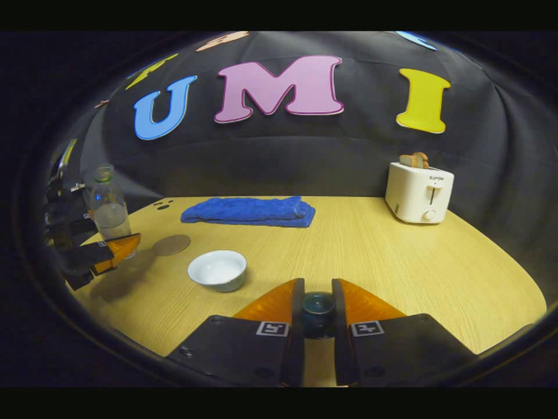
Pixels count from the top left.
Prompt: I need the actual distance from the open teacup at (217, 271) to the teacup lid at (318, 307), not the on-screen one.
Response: 0.201 metres

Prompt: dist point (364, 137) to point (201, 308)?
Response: 0.598 metres

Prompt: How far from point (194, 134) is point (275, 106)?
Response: 0.299 metres

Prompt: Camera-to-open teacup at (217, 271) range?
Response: 0.262 metres

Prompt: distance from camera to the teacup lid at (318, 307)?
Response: 0.102 metres

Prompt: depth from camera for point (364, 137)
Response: 0.490 metres

